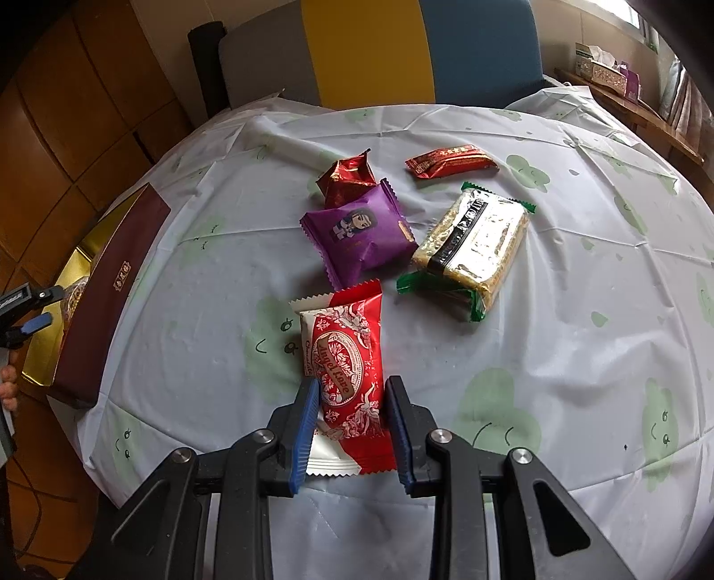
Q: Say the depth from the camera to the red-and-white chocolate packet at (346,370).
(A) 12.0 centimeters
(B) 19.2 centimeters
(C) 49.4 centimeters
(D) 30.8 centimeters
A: (A)
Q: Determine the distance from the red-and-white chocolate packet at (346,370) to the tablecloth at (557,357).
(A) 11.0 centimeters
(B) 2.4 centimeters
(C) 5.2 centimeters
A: (A)
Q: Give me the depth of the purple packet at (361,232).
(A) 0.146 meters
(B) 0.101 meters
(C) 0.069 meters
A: (A)
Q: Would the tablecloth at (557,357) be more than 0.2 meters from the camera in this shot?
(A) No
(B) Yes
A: (A)
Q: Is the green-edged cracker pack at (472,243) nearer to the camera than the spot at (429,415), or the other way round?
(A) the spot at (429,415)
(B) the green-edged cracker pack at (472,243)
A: (A)
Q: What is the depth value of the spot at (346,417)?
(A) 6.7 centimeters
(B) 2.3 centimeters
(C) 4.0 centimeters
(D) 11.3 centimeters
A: (D)
